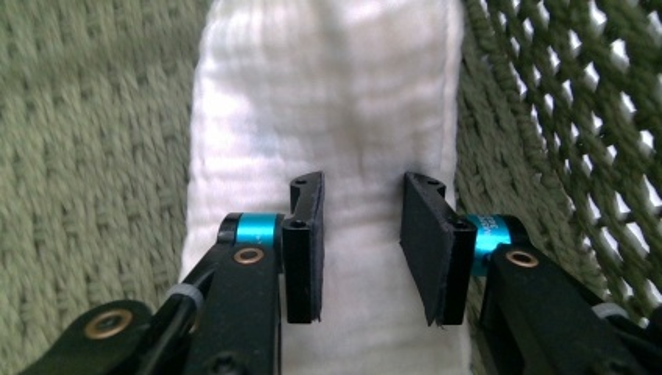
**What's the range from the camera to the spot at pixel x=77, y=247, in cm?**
11.1 cm

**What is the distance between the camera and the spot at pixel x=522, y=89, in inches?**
4.8 in

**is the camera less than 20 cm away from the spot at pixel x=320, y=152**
Yes

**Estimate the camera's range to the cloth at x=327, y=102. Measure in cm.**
11.0 cm

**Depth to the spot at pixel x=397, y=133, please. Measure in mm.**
118 mm

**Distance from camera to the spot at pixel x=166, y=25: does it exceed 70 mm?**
Yes

